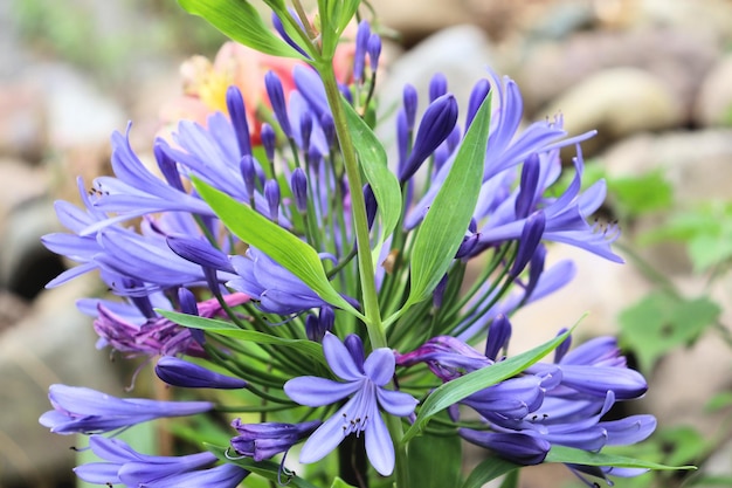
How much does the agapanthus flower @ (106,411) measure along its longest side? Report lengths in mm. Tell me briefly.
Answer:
It measures roughly 52mm.
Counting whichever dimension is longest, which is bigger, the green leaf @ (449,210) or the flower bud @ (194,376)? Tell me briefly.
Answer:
The green leaf, by longest dimension.
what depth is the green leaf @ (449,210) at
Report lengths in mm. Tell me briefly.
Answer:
The depth is 338mm.
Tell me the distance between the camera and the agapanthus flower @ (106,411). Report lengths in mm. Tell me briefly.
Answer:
Maybe 375mm.
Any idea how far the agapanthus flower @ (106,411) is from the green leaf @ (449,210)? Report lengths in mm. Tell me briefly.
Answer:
About 124mm apart.
